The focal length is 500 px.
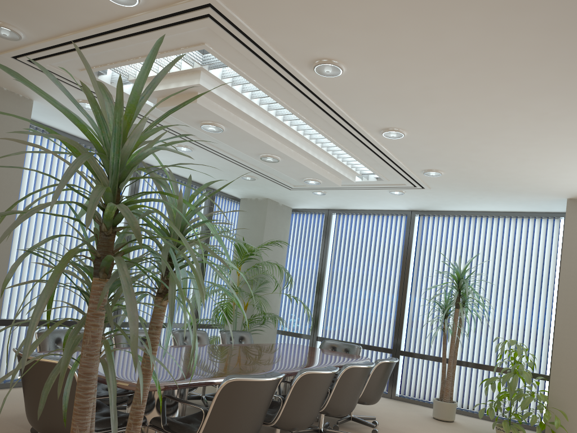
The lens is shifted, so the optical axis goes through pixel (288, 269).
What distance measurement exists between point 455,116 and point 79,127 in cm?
349

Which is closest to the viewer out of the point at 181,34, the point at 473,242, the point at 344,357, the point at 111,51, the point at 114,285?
the point at 114,285

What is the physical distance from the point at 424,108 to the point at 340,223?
4.89m

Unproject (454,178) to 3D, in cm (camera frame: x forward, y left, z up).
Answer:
(588, -196, 108)

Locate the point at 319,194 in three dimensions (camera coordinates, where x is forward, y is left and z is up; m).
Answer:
(7.58, -0.47, 1.14)

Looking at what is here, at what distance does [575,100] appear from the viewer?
3514 millimetres

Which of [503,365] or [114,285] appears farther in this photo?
[503,365]

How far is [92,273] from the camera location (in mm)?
1418

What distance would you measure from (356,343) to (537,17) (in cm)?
626

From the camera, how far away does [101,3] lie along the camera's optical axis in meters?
3.01

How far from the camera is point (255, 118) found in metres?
4.41

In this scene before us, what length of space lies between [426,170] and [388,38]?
2.85 m

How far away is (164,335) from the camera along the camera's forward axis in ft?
25.6

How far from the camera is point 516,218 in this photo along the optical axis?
7.37m

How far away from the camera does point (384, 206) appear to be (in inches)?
314

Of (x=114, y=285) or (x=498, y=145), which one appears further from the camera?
(x=498, y=145)

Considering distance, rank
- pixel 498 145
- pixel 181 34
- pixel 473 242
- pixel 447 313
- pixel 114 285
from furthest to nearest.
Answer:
pixel 473 242 > pixel 447 313 > pixel 498 145 > pixel 181 34 > pixel 114 285

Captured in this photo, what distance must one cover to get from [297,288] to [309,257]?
0.61 metres

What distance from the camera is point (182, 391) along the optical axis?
13.5 feet

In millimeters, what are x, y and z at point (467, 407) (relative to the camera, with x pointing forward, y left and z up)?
(7432, -2676, -2062)

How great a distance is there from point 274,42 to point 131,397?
290cm

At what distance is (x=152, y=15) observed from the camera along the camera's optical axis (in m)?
3.05

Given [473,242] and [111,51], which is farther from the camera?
[473,242]
